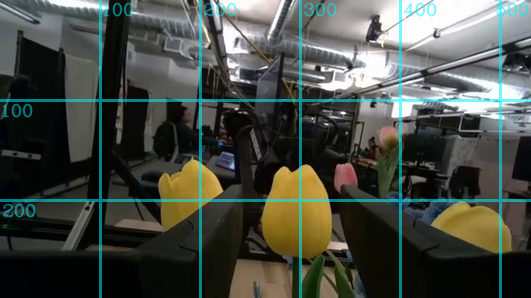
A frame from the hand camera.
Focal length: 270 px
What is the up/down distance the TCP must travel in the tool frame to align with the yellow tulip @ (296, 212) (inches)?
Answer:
Down 0.7 inches.
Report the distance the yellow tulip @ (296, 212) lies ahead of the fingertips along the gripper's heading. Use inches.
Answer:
0.6 inches.
